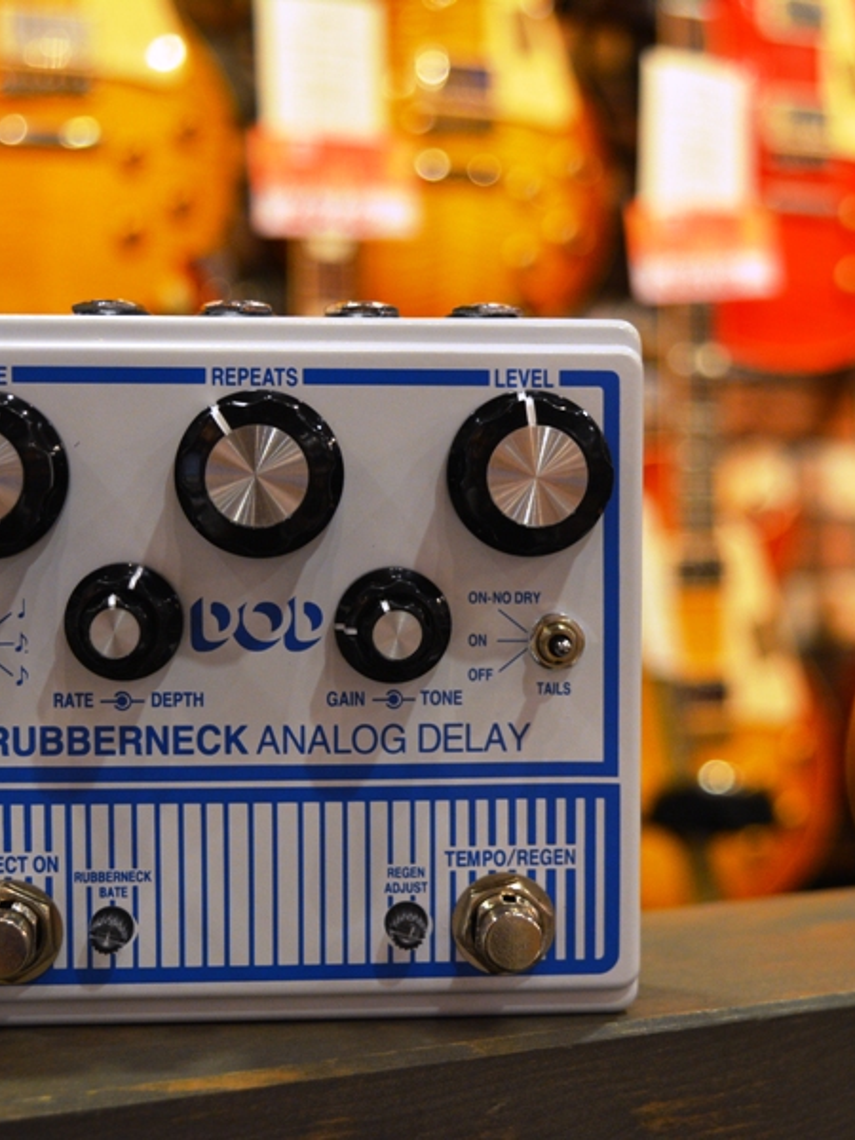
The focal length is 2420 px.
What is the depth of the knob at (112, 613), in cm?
39.1
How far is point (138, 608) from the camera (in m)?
0.382
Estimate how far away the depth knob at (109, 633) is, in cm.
39.1
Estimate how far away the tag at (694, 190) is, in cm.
220.0
